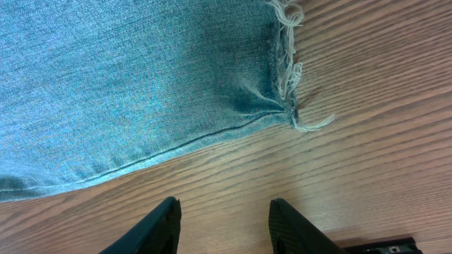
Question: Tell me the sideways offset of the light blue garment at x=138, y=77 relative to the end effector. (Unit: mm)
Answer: 52 millimetres left

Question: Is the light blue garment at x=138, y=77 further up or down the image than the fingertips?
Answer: Up

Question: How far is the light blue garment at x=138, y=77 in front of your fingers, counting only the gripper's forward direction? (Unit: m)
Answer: Approx. 0.065 metres

